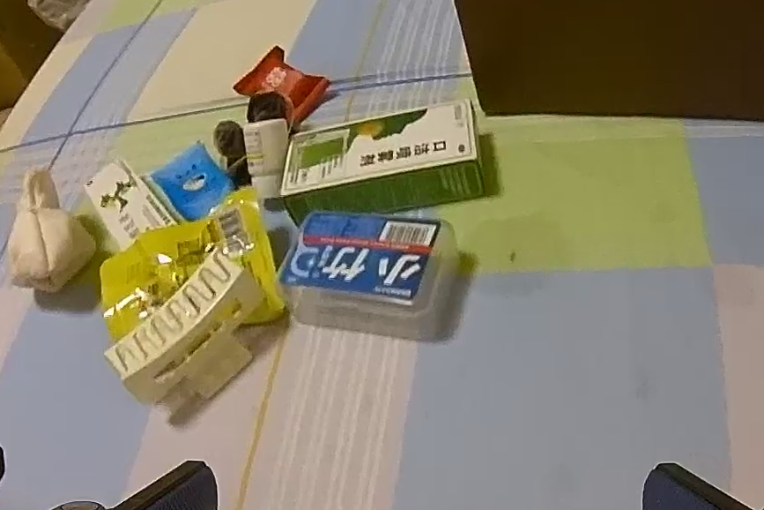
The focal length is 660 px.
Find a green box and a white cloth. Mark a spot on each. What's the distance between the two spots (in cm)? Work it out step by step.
Green box: pixel (384, 163), depth ≈ 36.1 cm
White cloth: pixel (51, 243), depth ≈ 36.6 cm
Difference across the image ≈ 21.7 cm
Depth difference = 36.6 − 36.1 = 0.5 cm
Distance = √(difference across the image² + depth difference²) = √(21.7² + 0.5²) = 21.7 cm
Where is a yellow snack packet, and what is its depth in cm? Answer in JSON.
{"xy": [149, 271], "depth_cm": 35.5}
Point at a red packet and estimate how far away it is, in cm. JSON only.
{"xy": [271, 76], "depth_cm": 45.4}
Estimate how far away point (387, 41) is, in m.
0.480
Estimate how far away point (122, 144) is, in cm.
49.6
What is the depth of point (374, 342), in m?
0.333
